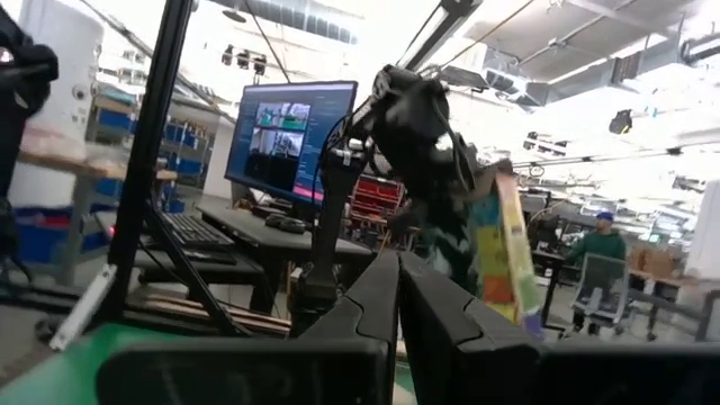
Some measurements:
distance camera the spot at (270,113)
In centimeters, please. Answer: I'd say 147.2 cm.
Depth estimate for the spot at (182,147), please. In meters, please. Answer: Close to 5.190 m.
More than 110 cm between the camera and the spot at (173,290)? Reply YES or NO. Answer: NO
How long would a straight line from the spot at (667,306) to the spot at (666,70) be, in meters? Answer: It comes to 3.273 m.
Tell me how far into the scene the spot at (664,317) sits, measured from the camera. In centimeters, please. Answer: Looks like 486.4 cm.
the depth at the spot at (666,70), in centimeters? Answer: That's 334.9 cm.
